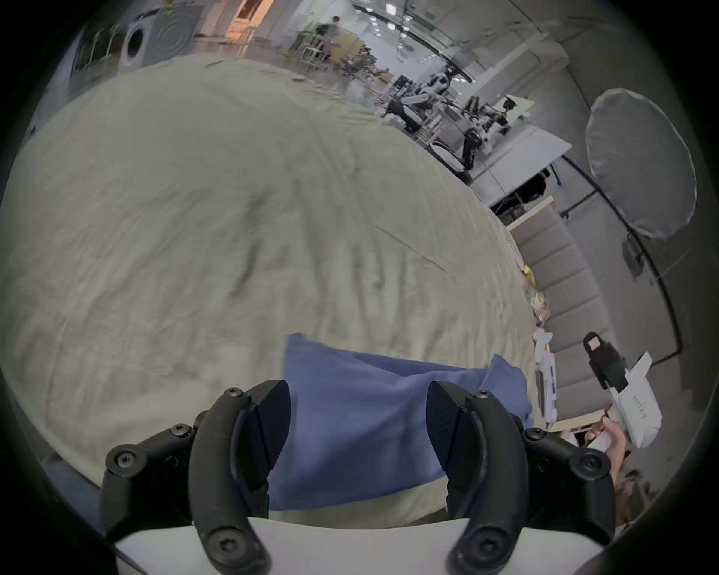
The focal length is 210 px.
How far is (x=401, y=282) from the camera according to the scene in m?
0.273

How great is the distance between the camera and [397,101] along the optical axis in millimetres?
2672

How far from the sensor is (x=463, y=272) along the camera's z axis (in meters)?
0.410

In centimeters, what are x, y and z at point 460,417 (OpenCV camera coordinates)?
(4.3, 5.5, 7.3)

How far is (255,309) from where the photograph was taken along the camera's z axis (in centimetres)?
15.7

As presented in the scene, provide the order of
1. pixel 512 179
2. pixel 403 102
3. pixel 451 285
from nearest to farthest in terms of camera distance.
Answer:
pixel 451 285, pixel 512 179, pixel 403 102

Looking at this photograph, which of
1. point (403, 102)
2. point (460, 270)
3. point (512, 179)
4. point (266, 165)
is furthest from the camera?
point (403, 102)

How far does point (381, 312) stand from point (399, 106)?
3989 millimetres

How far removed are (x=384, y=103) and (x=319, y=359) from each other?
15.461 feet

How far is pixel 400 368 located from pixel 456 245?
356 mm

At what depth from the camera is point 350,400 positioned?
0.158m

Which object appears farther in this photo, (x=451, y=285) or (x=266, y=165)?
(x=451, y=285)

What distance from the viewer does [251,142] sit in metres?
0.235

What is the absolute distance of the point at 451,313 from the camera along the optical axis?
317 millimetres

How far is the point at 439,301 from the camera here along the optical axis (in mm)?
309

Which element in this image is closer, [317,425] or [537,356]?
[317,425]

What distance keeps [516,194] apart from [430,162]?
358.7 cm

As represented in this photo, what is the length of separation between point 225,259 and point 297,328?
86 mm

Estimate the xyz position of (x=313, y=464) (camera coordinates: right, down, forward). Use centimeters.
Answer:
(-3.4, 12.9, 11.9)

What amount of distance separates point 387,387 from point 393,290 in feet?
0.388

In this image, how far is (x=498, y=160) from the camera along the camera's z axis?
2.518 metres

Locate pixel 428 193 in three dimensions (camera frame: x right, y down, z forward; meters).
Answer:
(0.177, -0.247, 0.501)

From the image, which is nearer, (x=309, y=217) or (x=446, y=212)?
(x=309, y=217)
